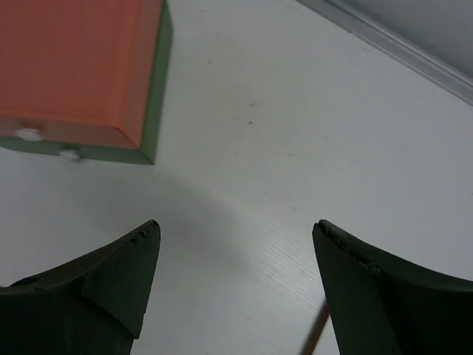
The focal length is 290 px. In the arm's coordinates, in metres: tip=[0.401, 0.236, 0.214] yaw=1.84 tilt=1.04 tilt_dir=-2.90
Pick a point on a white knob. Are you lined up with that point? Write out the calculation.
White knob: pixel (30, 134)
Spot straight below the gripper: (228, 232)
Gap right in the picture: about -0.181 m
Gap up in the picture: about 0.085 m
Picture right, in the arm's axes = (cos(yaw), sin(yaw)) = (cos(1.84), sin(1.84)) = (-0.266, 0.964)
Picture up, in the arm's axes = (-sin(yaw), cos(yaw)) = (-0.964, -0.266)
Move = gap right * picture right + gap up * picture up = -0.181 * (-0.266, 0.964) + 0.085 * (-0.964, -0.266) = (-0.034, -0.197) m
New position = tip + move = (0.401, 0.236) + (-0.034, -0.197) = (0.367, 0.039) m
Length of the move = sqrt((-0.034)^2 + (-0.197)^2) = 0.200 m
Lined up (within 0.02 m)? 0.200 >= 0.02, so no
